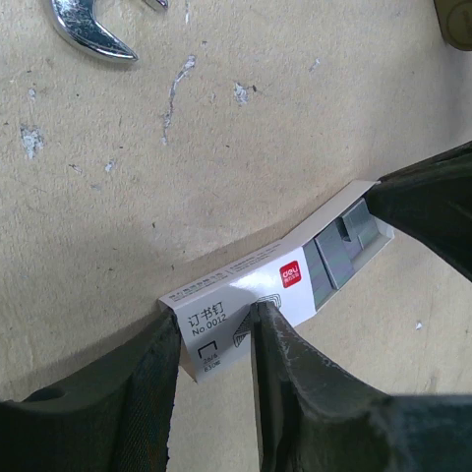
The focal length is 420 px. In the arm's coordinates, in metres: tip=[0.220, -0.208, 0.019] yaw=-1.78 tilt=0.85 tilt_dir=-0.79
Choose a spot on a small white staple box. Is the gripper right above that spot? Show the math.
Small white staple box: pixel (255, 285)
Spot straight below the gripper: (222, 311)
Offset right in the image ≈ 0.009 m
Offset up in the image ≈ 0.009 m
Image right, in the arm's axes = (cos(yaw), sin(yaw)) = (cos(-1.78), sin(-1.78)) = (-0.208, -0.978)
Image up, in the arm's axes = (-sin(yaw), cos(yaw)) = (0.978, -0.208)
Move = offset right · image right + offset up · image up = 0.009 · (-0.208, -0.978) + 0.009 · (0.978, -0.208) = (0.007, -0.011) m
Goal = tip + move = (0.220, -0.208) + (0.007, -0.011) = (0.227, -0.219) m
Distance to move = √(0.007² + (-0.011)²) = 0.013 m
Lined up (within 0.02 m)? 0.013 < 0.02, so yes
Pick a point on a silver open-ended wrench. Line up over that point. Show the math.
Silver open-ended wrench: pixel (88, 25)
Spot straight below the gripper: (222, 311)
Offset right in the image ≈ -0.042 m
Offset up in the image ≈ 0.087 m
Image right, in the arm's axes = (cos(yaw), sin(yaw)) = (cos(-1.78), sin(-1.78)) = (-0.208, -0.978)
Image up, in the arm's axes = (-sin(yaw), cos(yaw)) = (0.978, -0.208)
Move = offset right · image right + offset up · image up = -0.042 · (-0.208, -0.978) + 0.087 · (0.978, -0.208) = (0.094, 0.023) m
Goal = tip + move = (0.220, -0.208) + (0.094, 0.023) = (0.314, -0.185) m
Distance to move = √(0.094² + 0.023²) = 0.097 m
Lined up already (within 0.02 m)? 0.097 ≥ 0.02, so no
